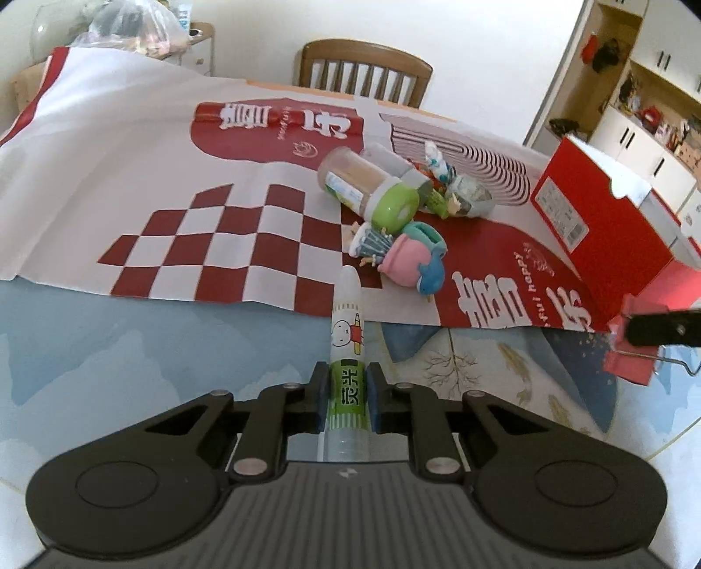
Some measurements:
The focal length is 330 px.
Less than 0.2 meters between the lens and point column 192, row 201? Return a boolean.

false

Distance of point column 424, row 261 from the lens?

21.7 centimeters

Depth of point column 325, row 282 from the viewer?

22.2 centimeters

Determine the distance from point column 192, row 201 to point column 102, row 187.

11.0 centimeters

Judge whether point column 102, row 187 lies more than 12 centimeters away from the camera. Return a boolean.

true

